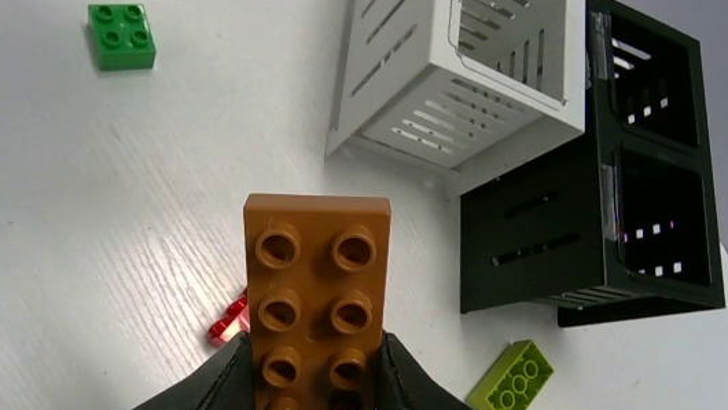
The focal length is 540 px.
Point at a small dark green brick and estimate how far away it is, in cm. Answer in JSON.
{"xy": [124, 43], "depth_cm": 31.7}
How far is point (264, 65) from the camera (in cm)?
37.2
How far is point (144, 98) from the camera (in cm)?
33.3
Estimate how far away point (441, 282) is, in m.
0.403
